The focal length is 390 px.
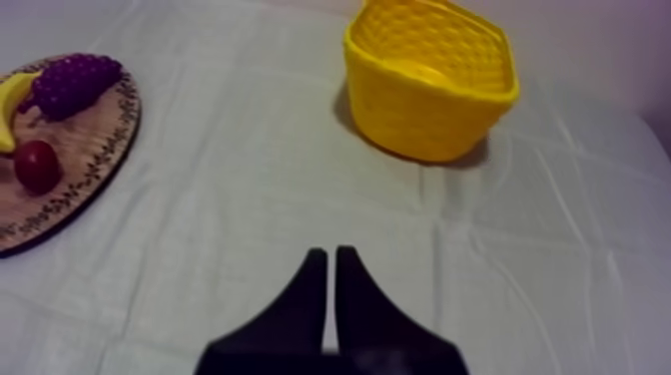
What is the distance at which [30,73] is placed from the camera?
37.7 centimetres

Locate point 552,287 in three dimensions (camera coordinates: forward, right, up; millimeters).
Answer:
(337, 204, -98)

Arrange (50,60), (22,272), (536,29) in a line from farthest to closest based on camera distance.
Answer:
(536,29)
(50,60)
(22,272)

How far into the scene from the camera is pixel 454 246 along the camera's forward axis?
0.346 metres

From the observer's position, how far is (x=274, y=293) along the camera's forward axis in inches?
11.25

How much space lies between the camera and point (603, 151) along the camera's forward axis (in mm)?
518

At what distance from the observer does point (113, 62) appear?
1.220 ft

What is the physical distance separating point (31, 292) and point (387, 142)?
362mm

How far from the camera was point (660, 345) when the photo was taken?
31.0cm

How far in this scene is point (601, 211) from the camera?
0.424 m

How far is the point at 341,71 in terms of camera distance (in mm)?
486

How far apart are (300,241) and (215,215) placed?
0.076 meters

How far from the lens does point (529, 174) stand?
17.15 inches

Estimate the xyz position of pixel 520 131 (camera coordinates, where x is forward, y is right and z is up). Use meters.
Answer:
(0.488, 0.237, 0.079)

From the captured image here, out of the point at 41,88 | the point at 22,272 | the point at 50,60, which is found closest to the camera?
the point at 22,272

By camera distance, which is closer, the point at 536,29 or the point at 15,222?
the point at 15,222

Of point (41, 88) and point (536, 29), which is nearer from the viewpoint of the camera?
point (41, 88)

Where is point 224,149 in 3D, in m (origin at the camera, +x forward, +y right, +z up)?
(0.366, -0.120, 0.039)

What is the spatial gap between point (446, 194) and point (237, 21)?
1.295 ft

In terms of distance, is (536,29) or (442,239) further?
(536,29)

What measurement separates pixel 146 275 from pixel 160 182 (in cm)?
9.5

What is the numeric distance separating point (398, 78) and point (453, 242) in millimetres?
157

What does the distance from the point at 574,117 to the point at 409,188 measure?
38.4 centimetres
